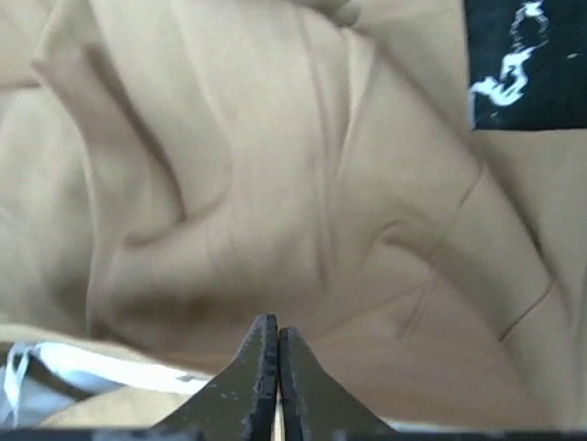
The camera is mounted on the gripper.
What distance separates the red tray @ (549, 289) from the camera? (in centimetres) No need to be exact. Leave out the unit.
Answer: no red tray in this image
Report the point-to-point distance between the spot at (127, 287) and the spot at (71, 395). (in centimetres) No need to be exact. Leave out the unit.
Answer: 6
Any folded cloth in view? (yes/no)
Answer: yes
